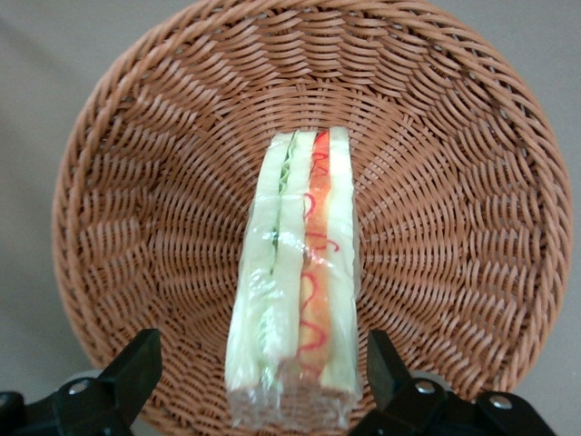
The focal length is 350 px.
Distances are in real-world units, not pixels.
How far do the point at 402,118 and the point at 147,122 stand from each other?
0.513 ft

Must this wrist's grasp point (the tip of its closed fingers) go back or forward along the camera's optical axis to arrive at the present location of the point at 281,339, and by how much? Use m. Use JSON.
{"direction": "back", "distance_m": 0.033}

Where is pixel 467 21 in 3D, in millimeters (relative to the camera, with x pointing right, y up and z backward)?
(108, 125, -217)

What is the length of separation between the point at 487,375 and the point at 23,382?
35.1 centimetres

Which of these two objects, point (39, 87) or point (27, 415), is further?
point (39, 87)

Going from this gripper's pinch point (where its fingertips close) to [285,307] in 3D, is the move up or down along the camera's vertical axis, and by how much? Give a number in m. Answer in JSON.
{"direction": "up", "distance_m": 0.019}

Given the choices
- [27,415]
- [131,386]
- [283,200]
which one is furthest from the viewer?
[283,200]

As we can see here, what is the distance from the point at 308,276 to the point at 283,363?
0.036 m

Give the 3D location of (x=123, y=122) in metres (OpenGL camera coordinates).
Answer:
(-0.096, 0.057, -0.198)

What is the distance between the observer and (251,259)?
6.09 inches

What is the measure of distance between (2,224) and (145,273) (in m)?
0.120

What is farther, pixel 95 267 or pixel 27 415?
pixel 95 267

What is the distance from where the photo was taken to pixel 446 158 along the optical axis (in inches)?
8.85

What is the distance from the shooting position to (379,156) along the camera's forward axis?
0.226 metres

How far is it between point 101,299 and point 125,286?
0.70 inches

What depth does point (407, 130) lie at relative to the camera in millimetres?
223

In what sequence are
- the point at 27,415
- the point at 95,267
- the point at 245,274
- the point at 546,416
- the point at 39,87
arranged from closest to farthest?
the point at 27,415 → the point at 245,274 → the point at 95,267 → the point at 39,87 → the point at 546,416

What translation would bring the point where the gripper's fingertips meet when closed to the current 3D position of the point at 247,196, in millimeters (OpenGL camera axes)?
(-18, 70, -73)

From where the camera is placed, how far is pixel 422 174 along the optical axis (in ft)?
0.743

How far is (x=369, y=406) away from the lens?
0.242 metres

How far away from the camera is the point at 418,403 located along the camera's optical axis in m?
0.097

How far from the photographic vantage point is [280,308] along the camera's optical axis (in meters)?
0.138

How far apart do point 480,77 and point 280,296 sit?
147 mm

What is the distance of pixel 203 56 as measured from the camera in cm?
19.3

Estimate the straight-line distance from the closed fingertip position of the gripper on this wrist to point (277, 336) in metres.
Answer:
0.035

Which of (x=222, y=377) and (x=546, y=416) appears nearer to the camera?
(x=222, y=377)

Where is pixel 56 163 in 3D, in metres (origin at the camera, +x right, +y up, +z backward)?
(-0.169, 0.043, -0.251)
